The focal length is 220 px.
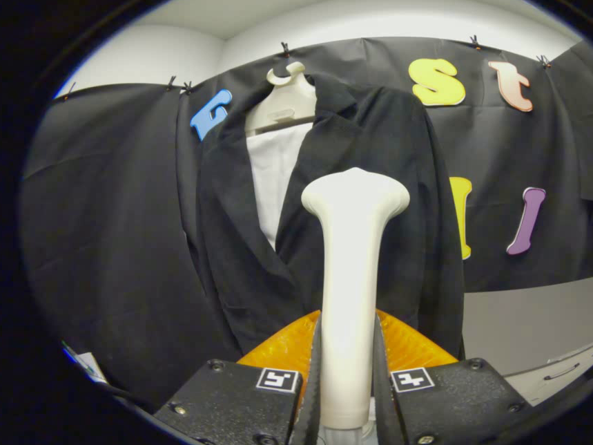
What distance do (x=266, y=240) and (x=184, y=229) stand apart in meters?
0.822

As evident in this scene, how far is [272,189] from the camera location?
323 millimetres

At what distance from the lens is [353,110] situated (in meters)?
0.262

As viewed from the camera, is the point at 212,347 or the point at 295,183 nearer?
the point at 295,183

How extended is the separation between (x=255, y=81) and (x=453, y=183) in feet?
3.116

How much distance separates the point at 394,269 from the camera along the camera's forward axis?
0.845ft

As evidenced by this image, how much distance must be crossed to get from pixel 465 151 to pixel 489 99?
0.919 feet

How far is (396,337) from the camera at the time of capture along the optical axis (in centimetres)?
9.2

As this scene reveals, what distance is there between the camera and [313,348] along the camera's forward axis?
0.305 ft

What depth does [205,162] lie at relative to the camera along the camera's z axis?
357 millimetres

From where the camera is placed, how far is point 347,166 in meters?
0.264

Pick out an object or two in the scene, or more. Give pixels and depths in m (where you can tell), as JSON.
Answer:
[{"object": "grey cabinet", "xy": [545, 331]}, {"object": "white shirt", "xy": [275, 172], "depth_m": 0.320}, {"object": "black jacket", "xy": [351, 137], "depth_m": 0.258}, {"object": "white garment steamer", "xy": [350, 276], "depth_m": 0.123}, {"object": "pale hanger", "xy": [286, 99]}]

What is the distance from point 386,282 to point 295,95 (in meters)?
0.358

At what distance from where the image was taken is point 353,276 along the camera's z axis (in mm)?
122

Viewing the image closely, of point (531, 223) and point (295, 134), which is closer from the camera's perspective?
point (295, 134)

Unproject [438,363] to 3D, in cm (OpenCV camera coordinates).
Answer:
(5.6, 7.1, 6.2)

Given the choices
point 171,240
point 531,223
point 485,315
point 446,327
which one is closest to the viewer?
point 446,327

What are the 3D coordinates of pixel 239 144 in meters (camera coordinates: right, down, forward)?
(-0.099, -0.141, 0.333)
